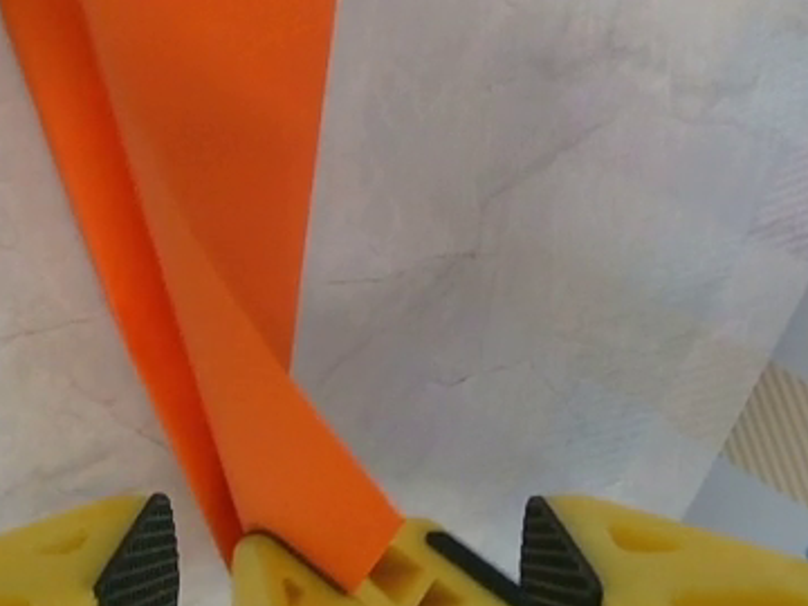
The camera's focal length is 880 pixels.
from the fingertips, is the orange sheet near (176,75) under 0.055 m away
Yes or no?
no
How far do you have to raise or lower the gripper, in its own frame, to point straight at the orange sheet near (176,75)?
up by 0.022 m
